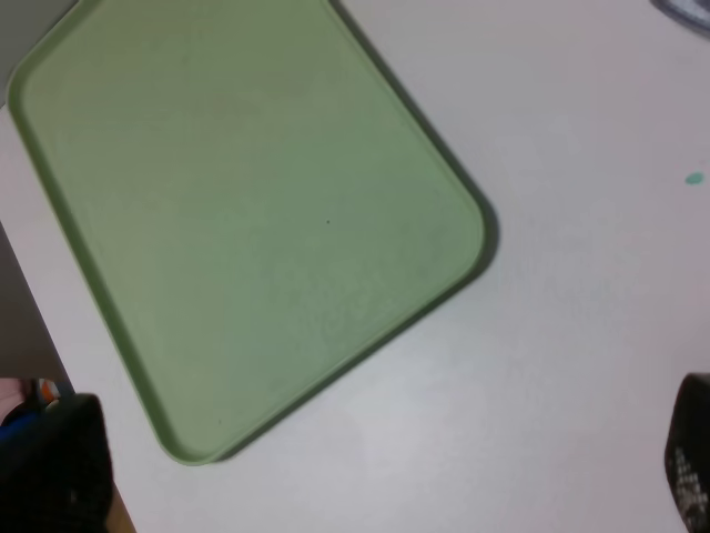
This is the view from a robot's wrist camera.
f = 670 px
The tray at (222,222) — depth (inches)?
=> Approximately 18.8 in.
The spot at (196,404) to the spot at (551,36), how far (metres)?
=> Around 0.330 m.
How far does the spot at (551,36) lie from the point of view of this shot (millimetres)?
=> It's 406 mm away.
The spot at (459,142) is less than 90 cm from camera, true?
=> yep
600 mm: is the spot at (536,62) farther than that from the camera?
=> nope
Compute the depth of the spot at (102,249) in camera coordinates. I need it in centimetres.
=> Depth: 51.5 cm.
